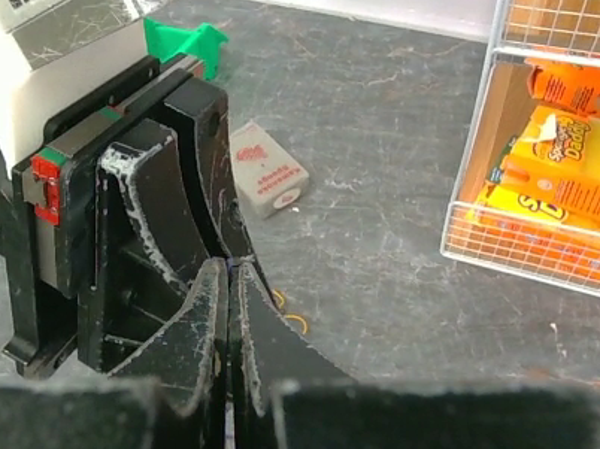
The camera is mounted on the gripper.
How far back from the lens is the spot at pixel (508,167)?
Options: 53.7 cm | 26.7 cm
53.7 cm
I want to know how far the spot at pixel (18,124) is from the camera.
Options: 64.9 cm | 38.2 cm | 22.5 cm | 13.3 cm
13.3 cm
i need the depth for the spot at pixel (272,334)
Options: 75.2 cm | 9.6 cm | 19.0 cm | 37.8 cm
9.6 cm
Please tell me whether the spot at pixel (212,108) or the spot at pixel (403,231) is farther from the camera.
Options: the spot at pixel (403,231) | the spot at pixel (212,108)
the spot at pixel (403,231)
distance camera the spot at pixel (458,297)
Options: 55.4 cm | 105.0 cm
55.4 cm
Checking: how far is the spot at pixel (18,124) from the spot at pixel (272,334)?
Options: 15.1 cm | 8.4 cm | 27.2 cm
8.4 cm
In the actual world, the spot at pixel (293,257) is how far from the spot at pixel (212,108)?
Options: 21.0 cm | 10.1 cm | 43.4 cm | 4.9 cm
43.4 cm
